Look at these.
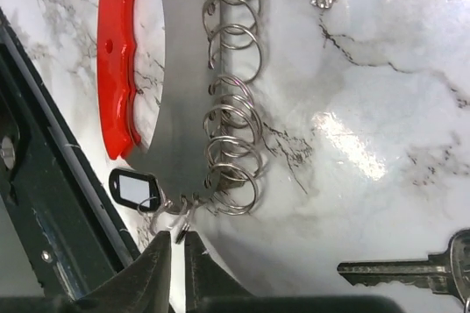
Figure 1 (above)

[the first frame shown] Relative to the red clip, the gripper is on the right.
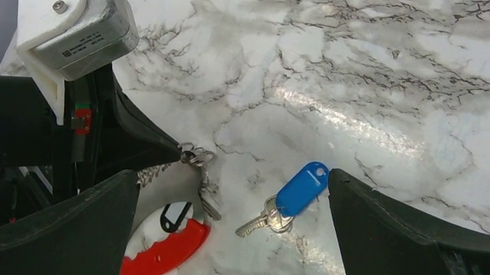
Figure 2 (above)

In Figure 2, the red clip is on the left.
